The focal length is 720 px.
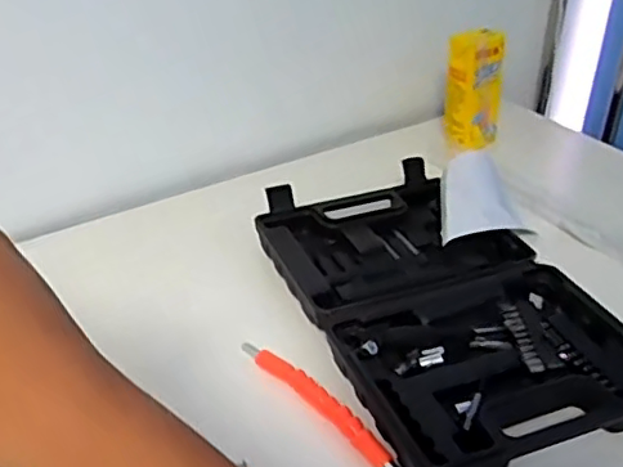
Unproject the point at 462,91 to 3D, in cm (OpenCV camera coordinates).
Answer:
(17.5, -16.3, 84.6)

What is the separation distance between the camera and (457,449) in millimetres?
462

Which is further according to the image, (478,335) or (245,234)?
(245,234)

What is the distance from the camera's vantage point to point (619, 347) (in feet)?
1.779

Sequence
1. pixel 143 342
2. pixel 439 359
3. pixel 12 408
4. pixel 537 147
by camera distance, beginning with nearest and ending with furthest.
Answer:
pixel 12 408, pixel 439 359, pixel 143 342, pixel 537 147

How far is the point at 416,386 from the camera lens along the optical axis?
1.675 feet

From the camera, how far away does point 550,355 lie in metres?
0.530

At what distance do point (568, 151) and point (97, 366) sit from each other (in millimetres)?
850

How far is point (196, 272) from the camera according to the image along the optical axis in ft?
2.275

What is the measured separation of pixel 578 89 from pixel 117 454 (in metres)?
1.048

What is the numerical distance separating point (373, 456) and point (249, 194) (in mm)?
317

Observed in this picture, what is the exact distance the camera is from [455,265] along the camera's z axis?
2.096 ft

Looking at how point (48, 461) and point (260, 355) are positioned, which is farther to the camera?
point (260, 355)

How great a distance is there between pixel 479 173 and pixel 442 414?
300 mm

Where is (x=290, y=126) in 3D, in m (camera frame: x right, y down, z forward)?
(-0.035, -0.172, 1.177)

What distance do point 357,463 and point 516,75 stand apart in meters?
0.726

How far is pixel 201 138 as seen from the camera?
4.017 feet

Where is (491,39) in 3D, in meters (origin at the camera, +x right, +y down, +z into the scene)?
(0.203, -0.218, 0.829)

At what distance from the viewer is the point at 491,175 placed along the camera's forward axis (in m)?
0.721

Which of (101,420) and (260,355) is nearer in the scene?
(101,420)

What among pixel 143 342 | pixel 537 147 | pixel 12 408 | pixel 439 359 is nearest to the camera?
pixel 12 408

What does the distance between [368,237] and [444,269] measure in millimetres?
83

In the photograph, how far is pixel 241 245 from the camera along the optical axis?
692mm
